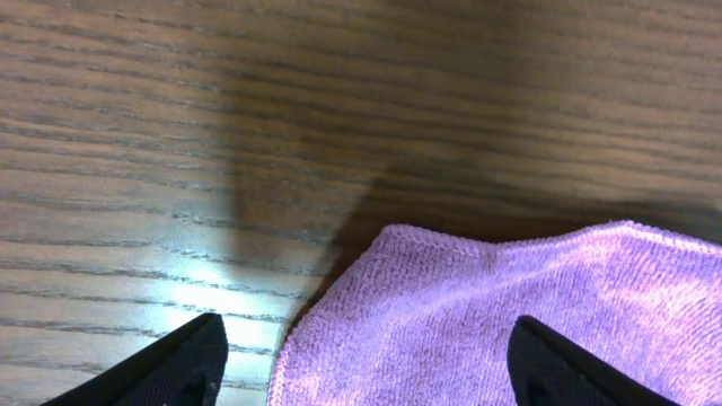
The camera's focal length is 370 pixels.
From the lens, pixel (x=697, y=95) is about 0.141m away.
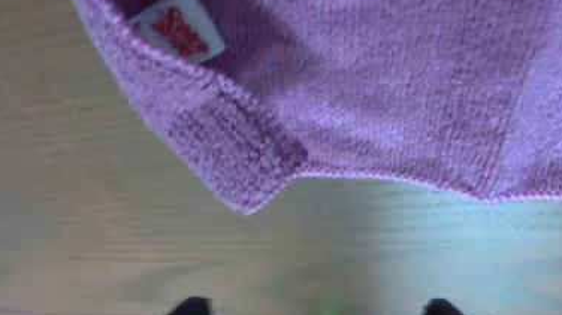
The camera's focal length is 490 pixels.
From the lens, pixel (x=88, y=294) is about 0.316m away.
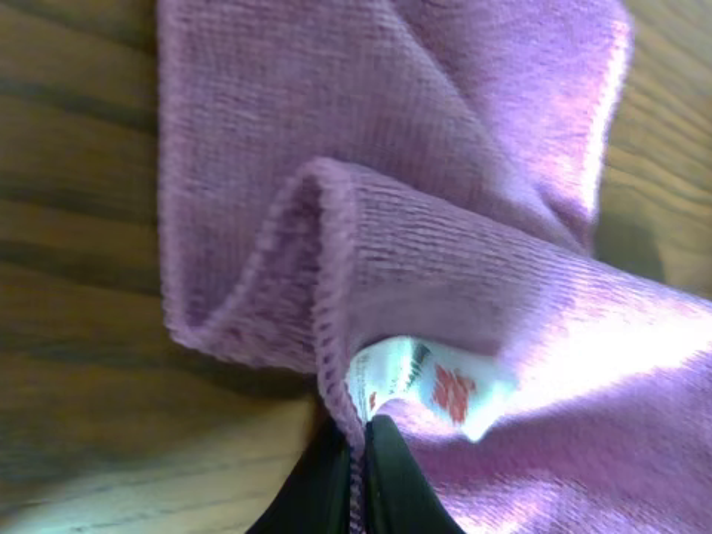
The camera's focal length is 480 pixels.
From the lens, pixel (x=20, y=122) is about 0.070m away.
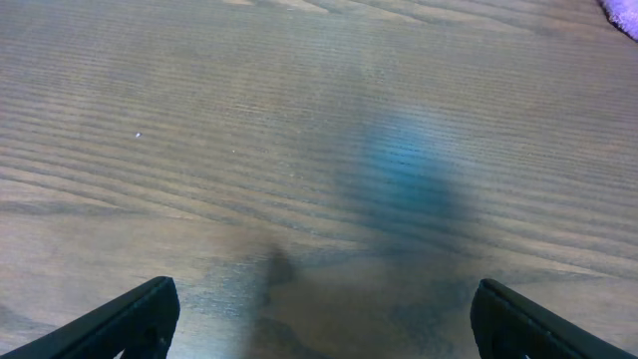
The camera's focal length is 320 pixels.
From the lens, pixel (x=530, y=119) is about 0.211m away.
